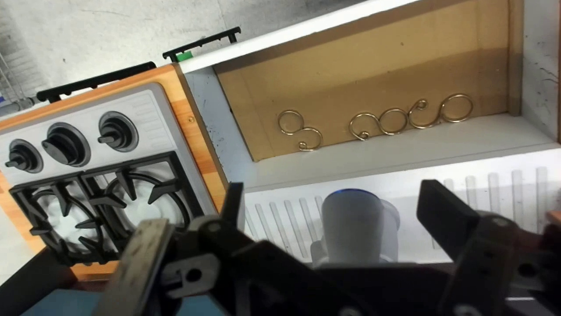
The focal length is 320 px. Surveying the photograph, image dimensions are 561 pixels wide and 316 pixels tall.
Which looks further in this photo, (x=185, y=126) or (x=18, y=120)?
(x=18, y=120)

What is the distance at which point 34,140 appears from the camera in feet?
1.384

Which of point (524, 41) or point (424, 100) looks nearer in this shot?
point (524, 41)

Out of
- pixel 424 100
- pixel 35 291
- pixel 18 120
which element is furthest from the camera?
pixel 35 291

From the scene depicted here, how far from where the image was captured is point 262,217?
1.309 feet

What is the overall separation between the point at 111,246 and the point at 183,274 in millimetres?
426

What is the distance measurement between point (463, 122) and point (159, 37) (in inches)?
34.95

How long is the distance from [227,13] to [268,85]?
1.858 feet

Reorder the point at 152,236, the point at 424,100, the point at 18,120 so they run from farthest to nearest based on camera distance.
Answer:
the point at 18,120 > the point at 424,100 > the point at 152,236

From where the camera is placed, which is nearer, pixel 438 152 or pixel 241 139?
pixel 438 152

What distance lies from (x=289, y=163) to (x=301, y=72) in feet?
0.397

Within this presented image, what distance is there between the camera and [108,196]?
0.411 m

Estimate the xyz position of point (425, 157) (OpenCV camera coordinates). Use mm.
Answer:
(153, -2, 341)

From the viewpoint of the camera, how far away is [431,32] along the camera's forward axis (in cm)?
34.8

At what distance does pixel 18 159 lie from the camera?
42.8 cm

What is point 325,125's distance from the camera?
0.430m

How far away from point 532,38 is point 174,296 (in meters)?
0.364

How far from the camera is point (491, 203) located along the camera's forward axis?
0.313m

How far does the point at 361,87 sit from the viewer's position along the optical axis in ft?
1.300

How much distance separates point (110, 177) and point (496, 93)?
473 millimetres

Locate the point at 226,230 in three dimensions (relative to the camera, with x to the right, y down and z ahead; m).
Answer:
(-0.019, 0.025, 0.112)

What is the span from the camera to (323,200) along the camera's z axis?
1.204 ft

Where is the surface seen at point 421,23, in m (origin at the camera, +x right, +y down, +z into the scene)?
(0.151, -0.146, 0.346)
